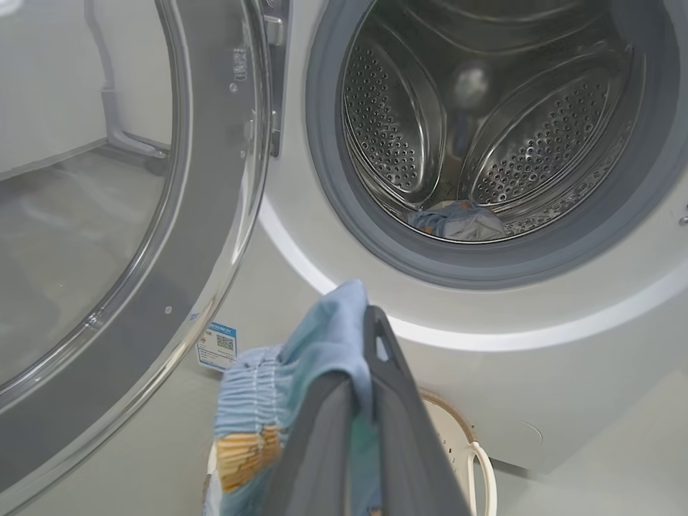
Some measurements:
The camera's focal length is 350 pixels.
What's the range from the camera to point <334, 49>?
11.7 in
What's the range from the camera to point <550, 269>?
13.8 in
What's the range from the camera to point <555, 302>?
14.0 in
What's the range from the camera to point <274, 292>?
17.0 in
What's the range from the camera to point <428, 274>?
15.4 in
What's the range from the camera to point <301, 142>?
13.5 in
